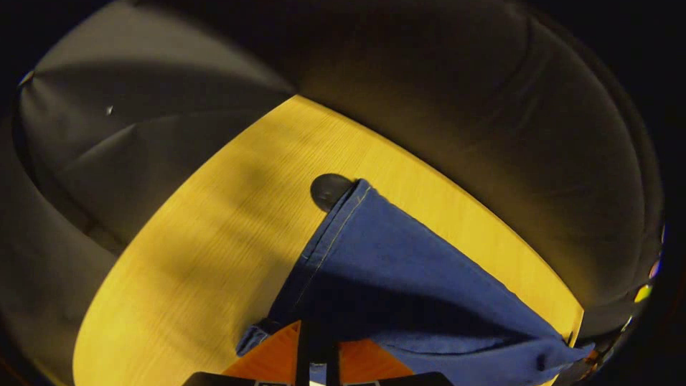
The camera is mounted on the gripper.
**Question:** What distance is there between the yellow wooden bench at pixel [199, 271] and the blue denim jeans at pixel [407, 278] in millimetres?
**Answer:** I'd say 198 mm.

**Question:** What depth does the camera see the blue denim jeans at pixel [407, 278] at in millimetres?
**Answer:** Somewhere near 209 mm.

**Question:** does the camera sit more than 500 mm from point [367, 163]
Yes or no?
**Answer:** no

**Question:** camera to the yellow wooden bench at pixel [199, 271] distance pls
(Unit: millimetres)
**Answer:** Approximately 158 mm.

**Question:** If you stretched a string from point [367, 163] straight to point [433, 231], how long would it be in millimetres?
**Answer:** My estimate is 119 mm.

